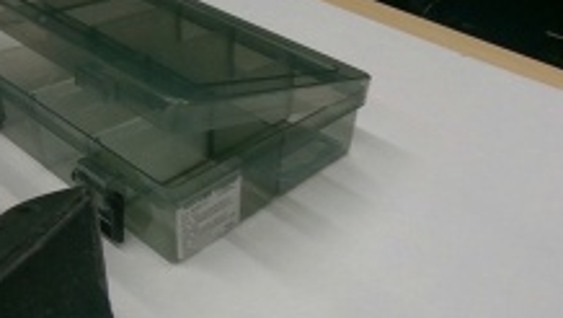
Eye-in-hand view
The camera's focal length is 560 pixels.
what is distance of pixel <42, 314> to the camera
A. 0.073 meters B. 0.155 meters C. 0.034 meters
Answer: A
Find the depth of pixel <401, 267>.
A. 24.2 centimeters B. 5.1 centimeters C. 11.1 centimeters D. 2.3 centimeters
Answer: A
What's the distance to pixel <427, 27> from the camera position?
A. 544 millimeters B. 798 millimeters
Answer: A
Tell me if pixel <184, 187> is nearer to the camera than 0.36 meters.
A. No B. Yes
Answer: B
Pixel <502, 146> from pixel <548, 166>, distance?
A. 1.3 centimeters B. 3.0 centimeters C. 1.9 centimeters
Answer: B
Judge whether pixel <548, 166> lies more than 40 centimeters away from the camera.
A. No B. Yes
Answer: A
